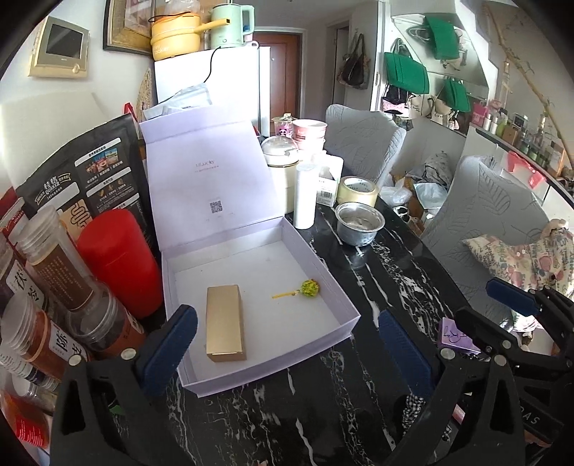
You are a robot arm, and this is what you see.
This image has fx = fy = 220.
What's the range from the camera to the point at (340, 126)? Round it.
approximately 78 centimetres

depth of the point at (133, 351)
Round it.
approximately 6 centimetres

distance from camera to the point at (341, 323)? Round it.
approximately 29 centimetres

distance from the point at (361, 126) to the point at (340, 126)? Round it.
approximately 11 centimetres

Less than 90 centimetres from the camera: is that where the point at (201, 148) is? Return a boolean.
true

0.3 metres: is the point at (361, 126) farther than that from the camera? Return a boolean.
true

